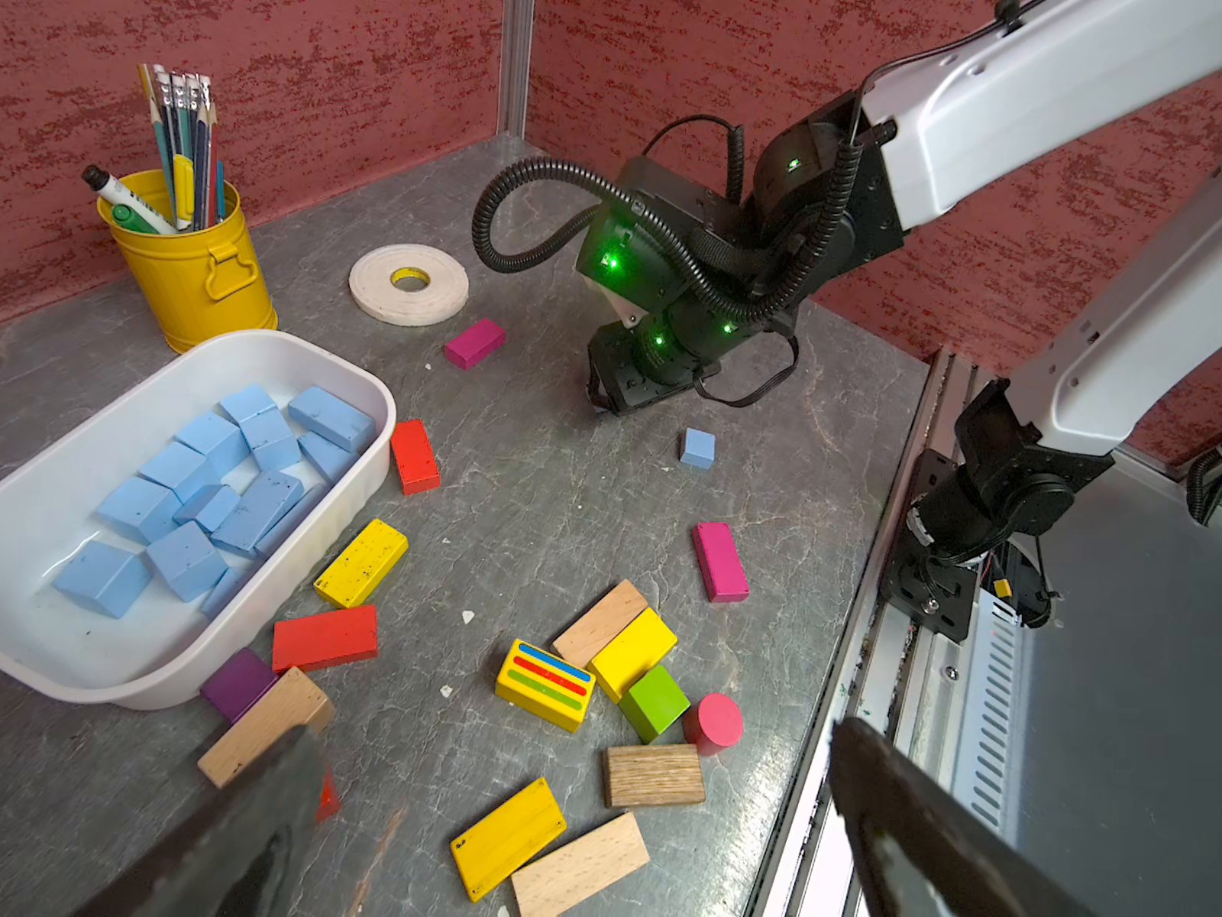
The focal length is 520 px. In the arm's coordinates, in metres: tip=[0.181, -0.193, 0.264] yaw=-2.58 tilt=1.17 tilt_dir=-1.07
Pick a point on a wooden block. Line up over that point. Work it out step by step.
Wooden block: pixel (293, 704)
Where the gripper would land: (504, 857)
Gap right in the picture ≈ -0.126 m
Gap up in the picture ≈ 0.063 m
Picture right, in the arm's axes = (cos(yaw), sin(yaw)) = (cos(-2.58), sin(-2.58)) = (-0.846, -0.533)
Picture up, in the arm's axes = (-sin(yaw), cos(yaw)) = (0.533, -0.846)
Move = gap right * picture right + gap up * picture up = -0.126 * (-0.846, -0.533) + 0.063 * (0.533, -0.846) = (0.140, 0.014) m
Target = tip + move = (0.181, -0.193) + (0.140, 0.014) = (0.321, -0.179) m
Distance to move = sqrt(0.140^2 + 0.014^2) = 0.141 m
Lined up to begin with (within 0.02 m)? 0.141 >= 0.02, so no
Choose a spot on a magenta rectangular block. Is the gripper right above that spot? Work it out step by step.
Magenta rectangular block: pixel (726, 584)
Where the gripper would land: (504, 857)
Gap right in the picture ≈ 0.157 m
Gap up in the picture ≈ 0.163 m
Picture right, in the arm's axes = (cos(yaw), sin(yaw)) = (cos(-2.58), sin(-2.58)) = (-0.846, -0.533)
Picture up, in the arm's axes = (-sin(yaw), cos(yaw)) = (0.533, -0.846)
Move = gap right * picture right + gap up * picture up = 0.157 * (-0.846, -0.533) + 0.163 * (0.533, -0.846) = (-0.046, -0.222) m
Target = tip + move = (0.181, -0.193) + (-0.046, -0.222) = (0.135, -0.415) m
Distance to move = sqrt((-0.046)^2 + (-0.222)^2) = 0.227 m
Lined up (within 0.02 m)? 0.227 >= 0.02, so no
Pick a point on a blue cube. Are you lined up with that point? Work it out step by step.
Blue cube: pixel (186, 558)
Where the gripper would land: (504, 857)
Gap right in the picture ≈ -0.213 m
Gap up in the picture ≈ 0.138 m
Picture right, in the arm's axes = (cos(yaw), sin(yaw)) = (cos(-2.58), sin(-2.58)) = (-0.846, -0.533)
Picture up, in the arm's axes = (-sin(yaw), cos(yaw)) = (0.533, -0.846)
Move = gap right * picture right + gap up * picture up = -0.213 * (-0.846, -0.533) + 0.138 * (0.533, -0.846) = (0.254, -0.003) m
Target = tip + move = (0.181, -0.193) + (0.254, -0.003) = (0.435, -0.196) m
Distance to move = sqrt(0.254^2 + (-0.003)^2) = 0.254 m
Lined up (within 0.02 m)? 0.254 >= 0.02, so no
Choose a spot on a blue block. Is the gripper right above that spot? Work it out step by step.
Blue block: pixel (105, 578)
Where the gripper would land: (504, 857)
Gap right in the picture ≈ -0.253 m
Gap up in the picture ≈ 0.122 m
Picture right, in the arm's axes = (cos(yaw), sin(yaw)) = (cos(-2.58), sin(-2.58)) = (-0.846, -0.533)
Picture up, in the arm's axes = (-sin(yaw), cos(yaw)) = (0.533, -0.846)
Move = gap right * picture right + gap up * picture up = -0.253 * (-0.846, -0.533) + 0.122 * (0.533, -0.846) = (0.279, 0.032) m
Target = tip + move = (0.181, -0.193) + (0.279, 0.032) = (0.460, -0.161) m
Distance to move = sqrt(0.279^2 + 0.032^2) = 0.281 m
Lined up (within 0.02 m)? 0.281 >= 0.02, so no
